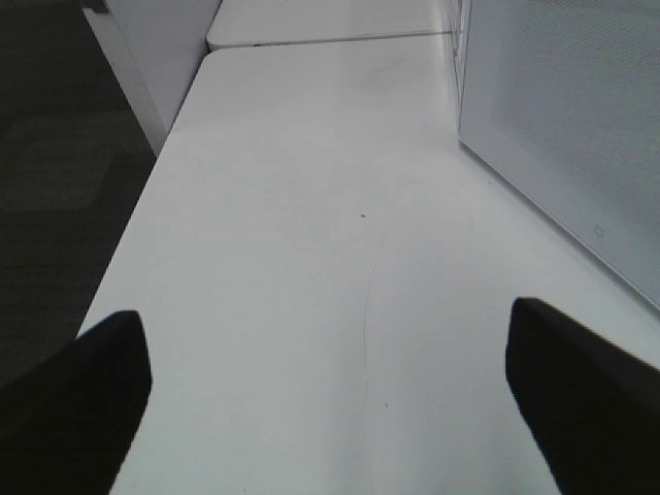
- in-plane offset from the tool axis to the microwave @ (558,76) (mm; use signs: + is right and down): (171, -41)
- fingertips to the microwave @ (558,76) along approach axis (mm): 282
